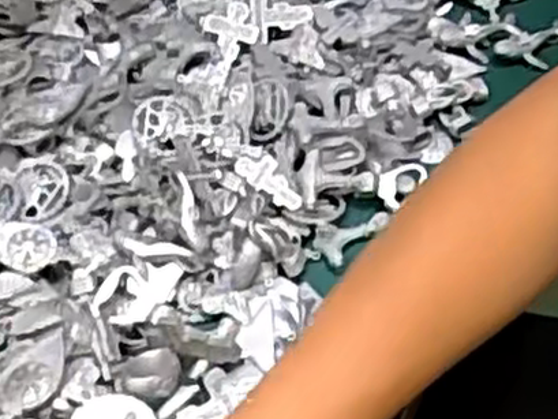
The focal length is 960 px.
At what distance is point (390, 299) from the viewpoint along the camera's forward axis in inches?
15.02

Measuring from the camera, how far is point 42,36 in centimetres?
58.9

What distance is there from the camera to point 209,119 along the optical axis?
0.53 m

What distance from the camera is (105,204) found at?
51.9 cm

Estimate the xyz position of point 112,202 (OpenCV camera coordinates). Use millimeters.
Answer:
(-88, -4, 518)

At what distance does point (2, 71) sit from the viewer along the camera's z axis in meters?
0.56

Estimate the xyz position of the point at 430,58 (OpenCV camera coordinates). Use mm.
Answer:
(91, -91, 568)

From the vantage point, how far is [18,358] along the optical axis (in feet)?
1.49

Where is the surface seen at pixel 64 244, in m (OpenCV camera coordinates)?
(-0.107, 0.017, 0.487)

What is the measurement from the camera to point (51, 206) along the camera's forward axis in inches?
19.91

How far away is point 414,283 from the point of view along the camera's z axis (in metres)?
0.38

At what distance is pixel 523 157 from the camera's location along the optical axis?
0.38 meters
